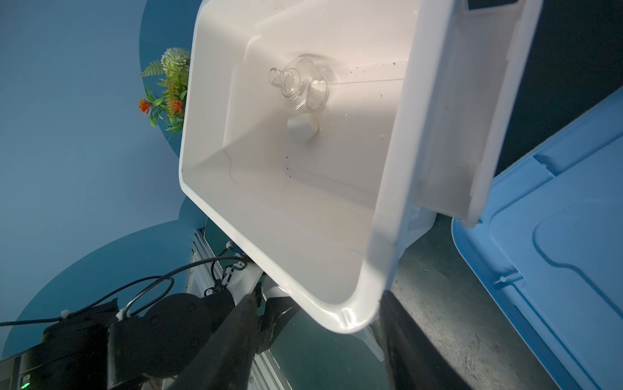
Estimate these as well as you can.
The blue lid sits 0.207 metres from the gripper's fingertips.
